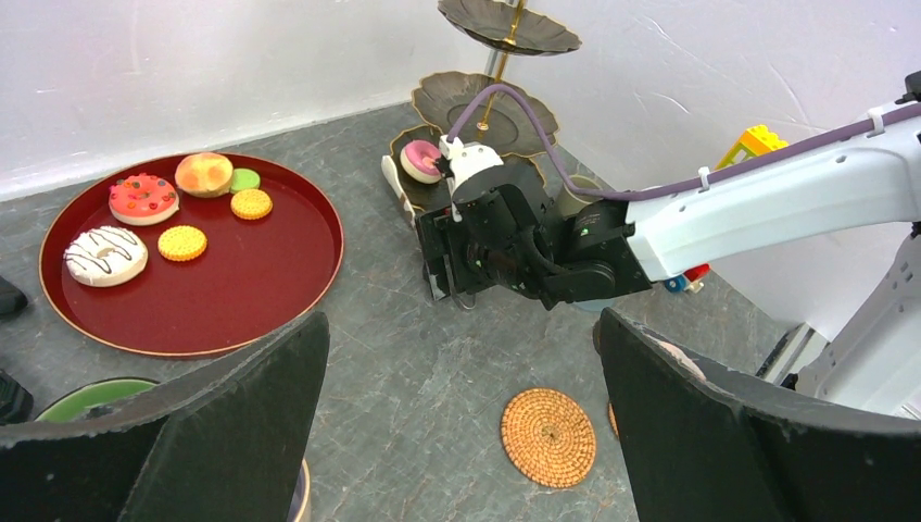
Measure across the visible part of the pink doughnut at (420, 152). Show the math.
Real size ≈ 6.2 cm
Edges: (420, 140), (420, 181)
Size in pixels = 181 - 140 = 41 px
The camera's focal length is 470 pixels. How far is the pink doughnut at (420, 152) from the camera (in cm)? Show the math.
Depth = focal length · real size / size in pixels = 470 · 6.2 / 41 = 71.1 cm
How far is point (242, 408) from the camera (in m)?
0.091
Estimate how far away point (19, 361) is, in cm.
42.6
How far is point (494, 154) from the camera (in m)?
0.476
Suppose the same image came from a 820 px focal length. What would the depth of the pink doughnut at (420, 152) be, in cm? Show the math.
Depth = focal length · real size / size in pixels = 820 · 6.2 / 41 = 124.0 cm
